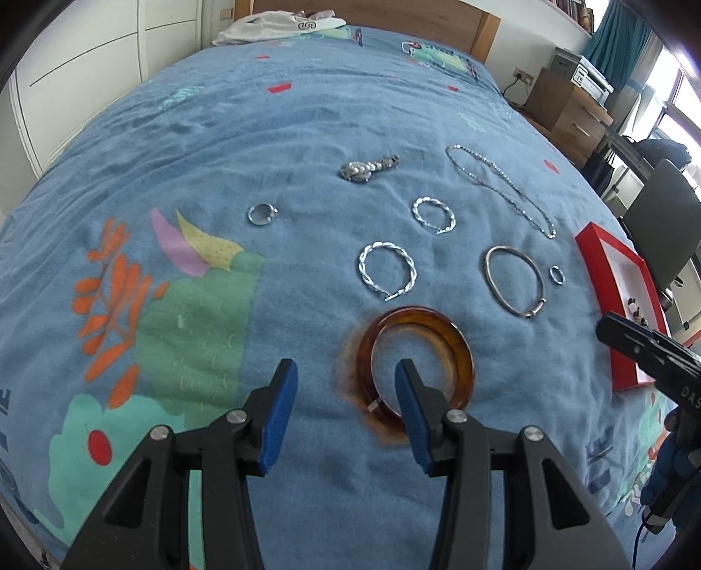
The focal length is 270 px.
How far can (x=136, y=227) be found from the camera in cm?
15.8

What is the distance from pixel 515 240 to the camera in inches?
8.45

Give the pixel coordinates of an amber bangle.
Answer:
(463,351)

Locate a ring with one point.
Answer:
(251, 215)

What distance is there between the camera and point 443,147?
27.7cm

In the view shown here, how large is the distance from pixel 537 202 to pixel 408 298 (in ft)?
0.85

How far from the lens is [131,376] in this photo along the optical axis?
0.12m

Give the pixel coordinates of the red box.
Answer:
(600,246)

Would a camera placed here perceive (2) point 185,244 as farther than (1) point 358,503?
Yes

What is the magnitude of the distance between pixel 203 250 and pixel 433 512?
0.21 m

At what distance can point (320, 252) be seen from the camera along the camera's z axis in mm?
173

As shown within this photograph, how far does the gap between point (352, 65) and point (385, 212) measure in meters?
0.59

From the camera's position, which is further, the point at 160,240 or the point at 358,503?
the point at 160,240

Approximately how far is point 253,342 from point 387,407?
0.08 metres

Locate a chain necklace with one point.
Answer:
[504, 180]

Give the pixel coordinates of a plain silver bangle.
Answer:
(487, 272)

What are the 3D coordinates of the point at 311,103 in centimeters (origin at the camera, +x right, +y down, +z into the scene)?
(-4.6, -24.9, 28.4)

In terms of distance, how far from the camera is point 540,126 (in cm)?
110.2

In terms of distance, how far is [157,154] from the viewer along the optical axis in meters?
0.20

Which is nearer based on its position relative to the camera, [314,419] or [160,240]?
[314,419]

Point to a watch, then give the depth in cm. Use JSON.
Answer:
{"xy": [368, 169], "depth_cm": 22.2}

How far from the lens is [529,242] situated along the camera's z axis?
21.7 centimetres

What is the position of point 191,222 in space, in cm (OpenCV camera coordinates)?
(-11.3, -5.2, 16.7)
